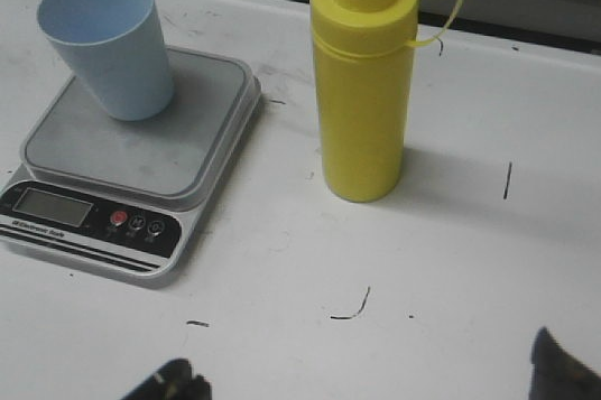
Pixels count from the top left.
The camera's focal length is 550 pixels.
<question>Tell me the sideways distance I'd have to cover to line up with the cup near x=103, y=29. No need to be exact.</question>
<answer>Left by 7 inches</answer>
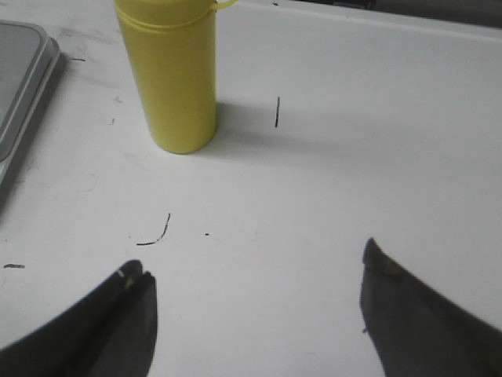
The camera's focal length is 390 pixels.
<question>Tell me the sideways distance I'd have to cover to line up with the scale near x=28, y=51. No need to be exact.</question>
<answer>Left by 8 inches</answer>
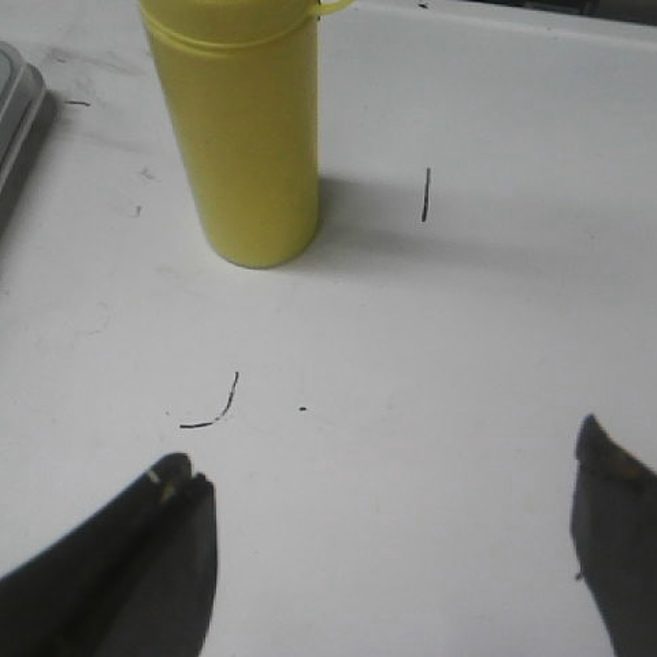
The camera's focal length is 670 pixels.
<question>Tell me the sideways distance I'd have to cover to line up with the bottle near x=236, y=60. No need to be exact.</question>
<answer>Left by 2 inches</answer>
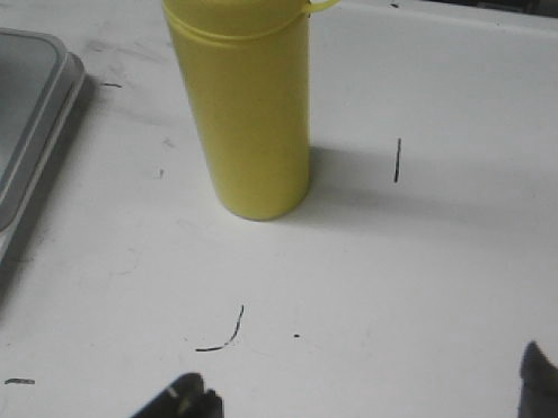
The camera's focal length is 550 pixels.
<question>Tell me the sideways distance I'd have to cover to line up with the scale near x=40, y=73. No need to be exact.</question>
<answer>Left by 8 inches</answer>
